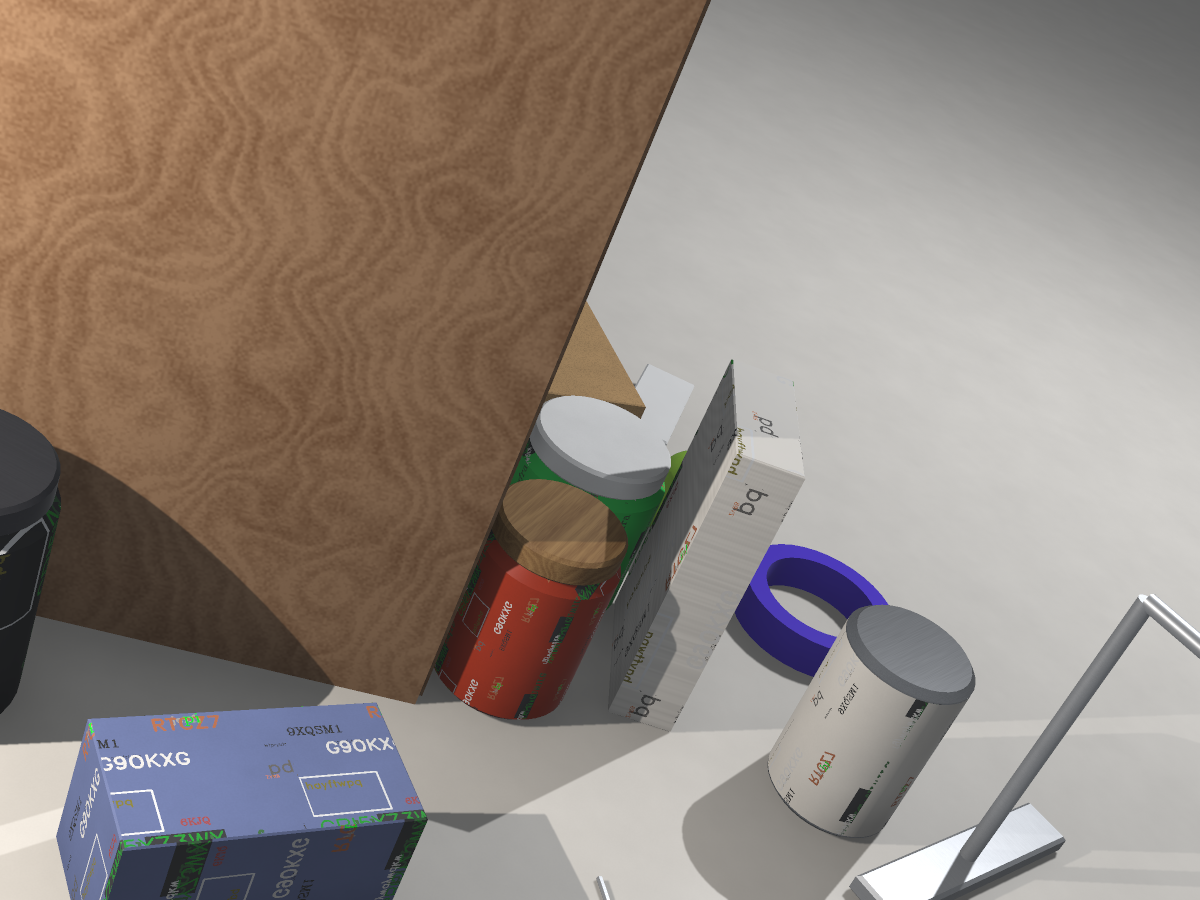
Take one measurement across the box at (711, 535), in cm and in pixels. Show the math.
Actual size ≈ 20.5 cm
Opposite edges: (625, 716), (787, 379)
Apparent size = √((787 − 625)² + (716 − 379)²) = 374 px
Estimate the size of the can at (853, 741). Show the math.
Actual size ≈ 12.6 cm
Opposite edges: (803, 820), (931, 622)
Apparent size = √((931 − 803)² + (820 − 622)²) = 236 px
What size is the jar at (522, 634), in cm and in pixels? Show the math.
Actual size ≈ 12.6 cm
Opposite edges: (489, 714), (582, 490)
Apparent size = √((582 − 489)² + (714 − 490)²) = 243 px
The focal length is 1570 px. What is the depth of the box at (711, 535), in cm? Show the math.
Depth = focal length × actual size ÷ apparent size = 1570 × 20.5 ÷ 374 = 86.1 cm
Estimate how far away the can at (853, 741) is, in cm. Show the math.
Depth = focal length × actual size ÷ apparent size = 1570 × 12.6 ÷ 236 = 83.8 cm
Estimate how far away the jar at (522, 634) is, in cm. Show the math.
Depth = focal length × actual size ÷ apparent size = 1570 × 12.6 ÷ 243 = 81.4 cm
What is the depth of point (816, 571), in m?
1.031
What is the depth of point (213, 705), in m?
0.761
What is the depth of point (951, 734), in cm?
96.6
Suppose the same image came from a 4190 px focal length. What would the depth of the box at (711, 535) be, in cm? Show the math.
Depth = focal length × actual size ÷ apparent size = 4190 × 20.5 ÷ 374 = 229.7 cm
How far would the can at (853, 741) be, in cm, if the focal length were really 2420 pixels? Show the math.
Depth = focal length × actual size ÷ apparent size = 2420 × 12.6 ÷ 236 = 129.2 cm
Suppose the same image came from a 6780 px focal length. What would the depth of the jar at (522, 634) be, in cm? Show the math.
Depth = focal length × actual size ÷ apparent size = 6780 × 12.6 ÷ 243 = 351.6 cm
